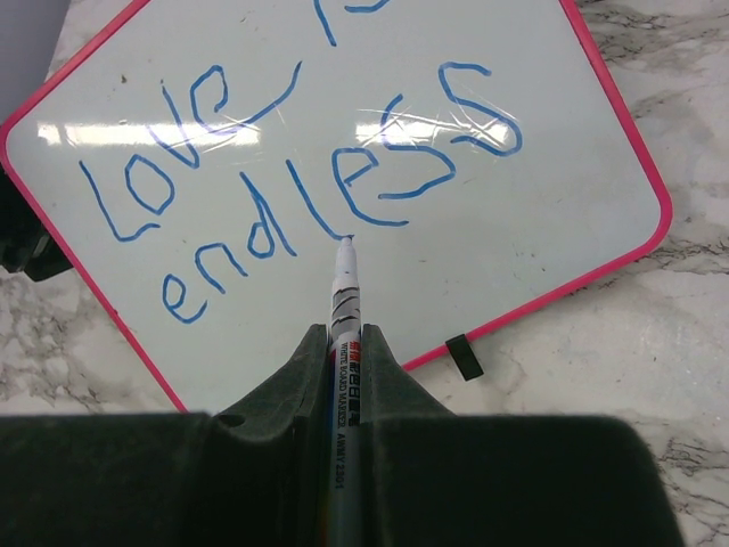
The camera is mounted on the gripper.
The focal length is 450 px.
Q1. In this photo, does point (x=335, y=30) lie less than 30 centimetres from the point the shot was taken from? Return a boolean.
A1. True

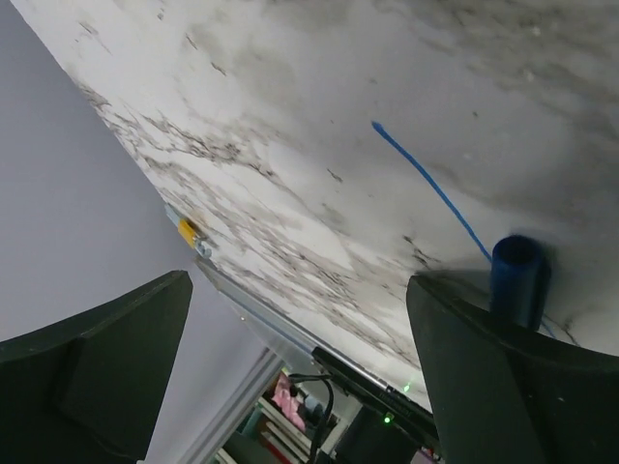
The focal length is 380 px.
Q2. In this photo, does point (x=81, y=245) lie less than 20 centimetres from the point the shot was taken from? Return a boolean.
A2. False

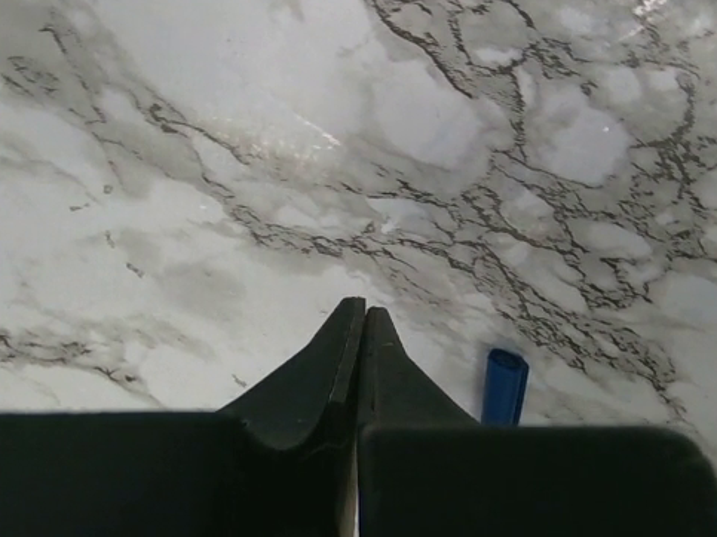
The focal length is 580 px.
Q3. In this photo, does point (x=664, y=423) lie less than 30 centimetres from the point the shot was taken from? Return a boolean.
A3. True

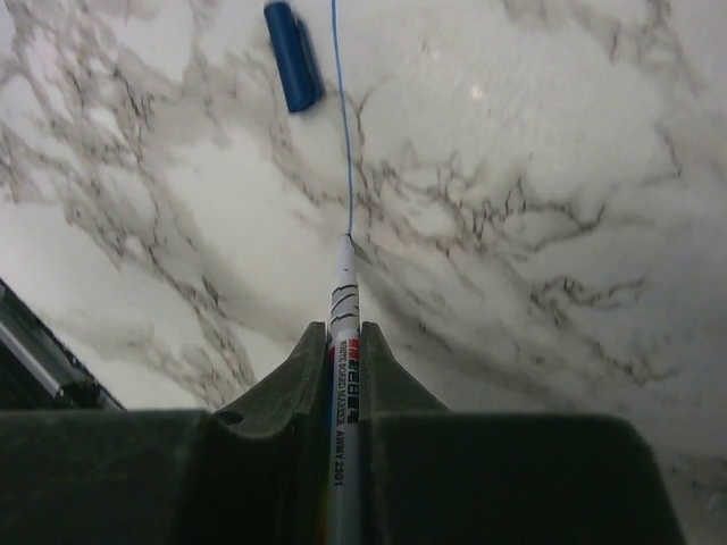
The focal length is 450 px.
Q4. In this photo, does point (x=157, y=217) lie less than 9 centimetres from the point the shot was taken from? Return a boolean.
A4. False

